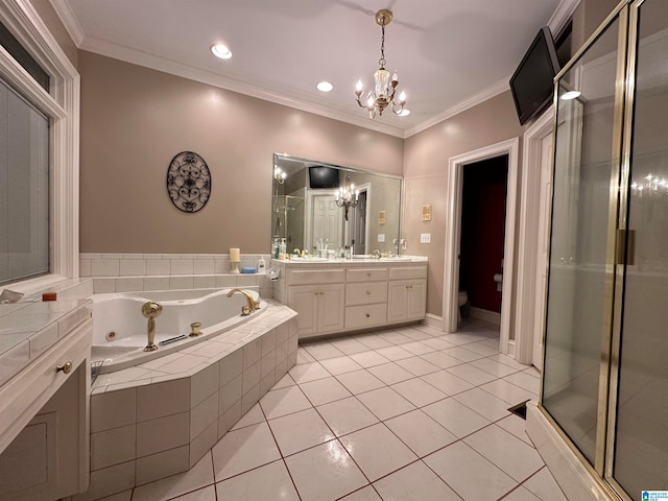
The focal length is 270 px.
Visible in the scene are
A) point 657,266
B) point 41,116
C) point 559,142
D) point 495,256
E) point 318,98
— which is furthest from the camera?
point 495,256

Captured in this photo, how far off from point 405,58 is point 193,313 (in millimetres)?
2937

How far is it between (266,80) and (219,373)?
9.11 feet

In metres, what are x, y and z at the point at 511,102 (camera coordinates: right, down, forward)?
(1.74, -1.45, 2.65)

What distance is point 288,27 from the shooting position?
2.10m

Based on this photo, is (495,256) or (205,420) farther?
(495,256)

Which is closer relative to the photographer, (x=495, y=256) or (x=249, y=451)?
(x=249, y=451)

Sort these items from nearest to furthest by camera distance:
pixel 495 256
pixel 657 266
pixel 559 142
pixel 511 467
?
pixel 657 266 → pixel 511 467 → pixel 559 142 → pixel 495 256

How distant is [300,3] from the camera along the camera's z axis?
188cm

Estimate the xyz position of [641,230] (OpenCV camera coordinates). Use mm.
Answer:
(1158, -77, 1020)

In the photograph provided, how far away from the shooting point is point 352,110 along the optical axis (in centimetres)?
335

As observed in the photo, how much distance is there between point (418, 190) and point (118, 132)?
3326 millimetres

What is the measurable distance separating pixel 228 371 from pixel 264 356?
1.24ft

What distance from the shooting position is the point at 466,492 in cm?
117

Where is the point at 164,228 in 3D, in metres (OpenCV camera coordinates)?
(-1.62, -0.21, 2.59)

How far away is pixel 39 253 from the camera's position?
195 cm

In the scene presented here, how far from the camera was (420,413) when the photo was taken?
1.70 metres

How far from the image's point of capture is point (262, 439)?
4.72 feet

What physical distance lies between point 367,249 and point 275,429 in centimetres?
251

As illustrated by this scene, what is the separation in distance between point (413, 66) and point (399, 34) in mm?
438

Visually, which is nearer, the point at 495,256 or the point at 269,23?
the point at 269,23

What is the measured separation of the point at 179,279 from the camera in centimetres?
254

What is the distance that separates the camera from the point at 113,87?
7.74ft
